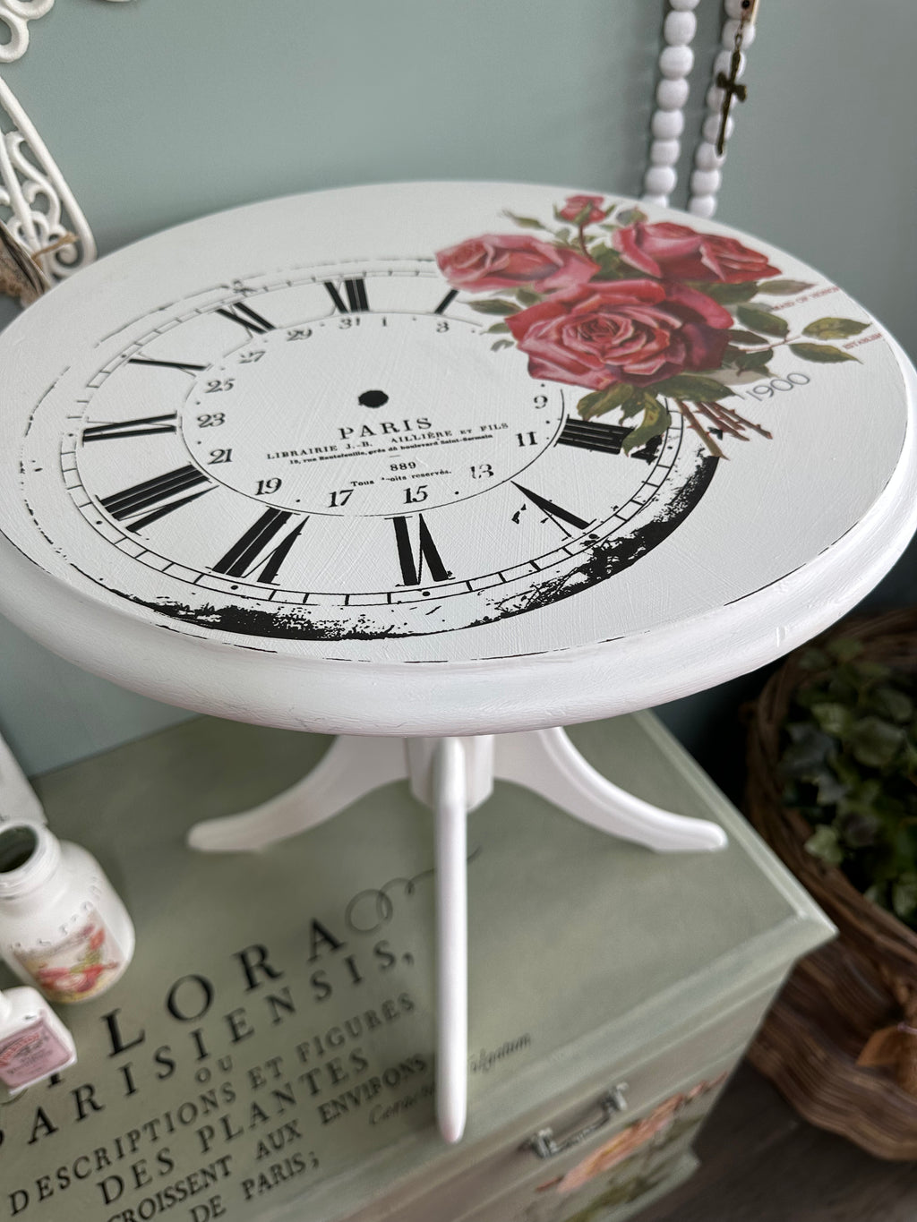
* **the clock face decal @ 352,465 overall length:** 30.5 cm.
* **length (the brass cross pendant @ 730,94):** 8.4 cm.
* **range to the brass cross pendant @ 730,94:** 83.9 cm.
